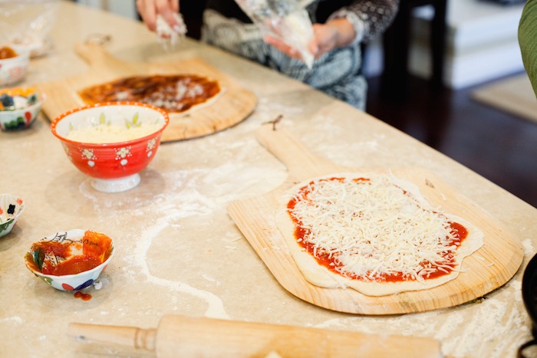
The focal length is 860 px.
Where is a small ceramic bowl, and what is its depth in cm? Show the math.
Location: (112, 140)
Opposite edges: (61, 143), (159, 139)
Apparent size = √((159 - 61)² + (143 - 139)²) = 98 px
True size ≈ 13.8 cm
Depth = focal length · true size / apparent size = 860 · 13.8 / 98 = 121.1 cm
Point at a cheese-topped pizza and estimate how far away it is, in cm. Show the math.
Location: (373, 234)
Opposite edges: (276, 218), (476, 250)
Apparent size = √((476 - 276)² + (250 - 218)²) = 203 px
True size ≈ 24.9 cm
Depth = focal length · true size / apparent size = 860 · 24.9 / 203 = 105.5 cm
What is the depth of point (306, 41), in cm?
146.9
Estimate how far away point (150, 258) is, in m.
1.074
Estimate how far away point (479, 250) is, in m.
1.044
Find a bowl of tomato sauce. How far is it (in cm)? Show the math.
Location: (70, 258)
Opposite edges: (26, 266), (113, 251)
Apparent size = √((113 - 26)² + (266 - 251)²) = 88 px
True size ≈ 10.5 cm
Depth = focal length · true size / apparent size = 860 · 10.5 / 88 = 102.6 cm
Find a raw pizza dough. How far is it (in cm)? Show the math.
Location: (370, 285)
Opposite edges: (284, 239), (481, 245)
Apparent size = √((481 - 284)² + (245 - 239)²) = 197 px
True size ≈ 23.3 cm
Depth = focal length · true size / apparent size = 860 · 23.3 / 197 = 101.7 cm
